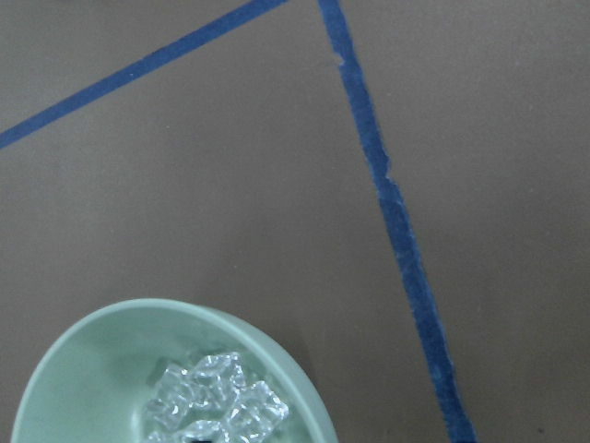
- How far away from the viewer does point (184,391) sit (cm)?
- 19.9 centimeters
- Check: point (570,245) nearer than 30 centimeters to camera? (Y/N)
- Y
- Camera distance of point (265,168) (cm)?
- 20.5 centimeters
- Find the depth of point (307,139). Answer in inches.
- 7.8 inches
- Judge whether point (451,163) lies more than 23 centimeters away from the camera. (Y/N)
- N
